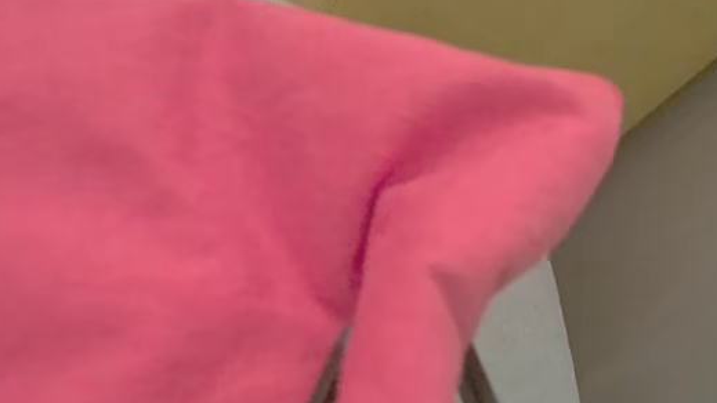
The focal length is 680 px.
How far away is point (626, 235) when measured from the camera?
56.4 centimetres

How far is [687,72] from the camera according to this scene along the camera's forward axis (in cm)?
52.5

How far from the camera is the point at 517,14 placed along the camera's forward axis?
0.483 meters

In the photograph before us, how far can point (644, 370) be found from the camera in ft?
1.724

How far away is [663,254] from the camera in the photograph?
1.725 ft

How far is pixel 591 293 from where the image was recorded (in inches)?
22.79

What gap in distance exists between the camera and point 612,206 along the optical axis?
584 millimetres

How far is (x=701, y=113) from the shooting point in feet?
1.751
